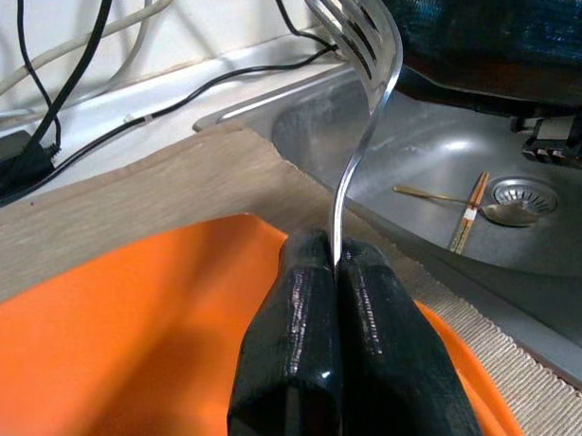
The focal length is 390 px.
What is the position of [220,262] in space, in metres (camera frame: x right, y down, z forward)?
(-0.032, 0.020, 0.177)

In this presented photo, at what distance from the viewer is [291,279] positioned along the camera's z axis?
0.073 meters

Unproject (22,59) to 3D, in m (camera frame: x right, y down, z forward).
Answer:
(-0.246, -0.145, 0.352)

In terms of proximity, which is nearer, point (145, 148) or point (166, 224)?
point (166, 224)

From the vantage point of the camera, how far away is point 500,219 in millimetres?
519

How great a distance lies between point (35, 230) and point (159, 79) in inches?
9.22

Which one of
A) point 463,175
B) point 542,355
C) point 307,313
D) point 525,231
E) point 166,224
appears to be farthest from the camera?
point 463,175

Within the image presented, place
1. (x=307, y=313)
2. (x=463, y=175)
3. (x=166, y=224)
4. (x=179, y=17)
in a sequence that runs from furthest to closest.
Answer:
(x=463, y=175), (x=179, y=17), (x=166, y=224), (x=307, y=313)

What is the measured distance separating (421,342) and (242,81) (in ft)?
1.582

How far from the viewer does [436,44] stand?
95mm

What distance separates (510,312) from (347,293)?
0.153 metres

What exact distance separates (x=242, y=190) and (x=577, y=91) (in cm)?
23.0

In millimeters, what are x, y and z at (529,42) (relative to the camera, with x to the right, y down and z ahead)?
(57, -42, 90)

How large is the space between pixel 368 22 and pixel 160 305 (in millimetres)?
139

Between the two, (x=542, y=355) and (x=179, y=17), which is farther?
(x=179, y=17)

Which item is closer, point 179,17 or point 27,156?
point 27,156

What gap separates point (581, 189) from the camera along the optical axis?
21.50 inches

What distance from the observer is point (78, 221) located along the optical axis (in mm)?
294

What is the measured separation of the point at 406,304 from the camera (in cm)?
6.8

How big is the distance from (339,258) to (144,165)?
30.3cm

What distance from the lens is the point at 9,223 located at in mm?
298

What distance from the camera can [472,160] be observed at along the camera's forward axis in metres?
0.632

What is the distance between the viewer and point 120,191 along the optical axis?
319mm
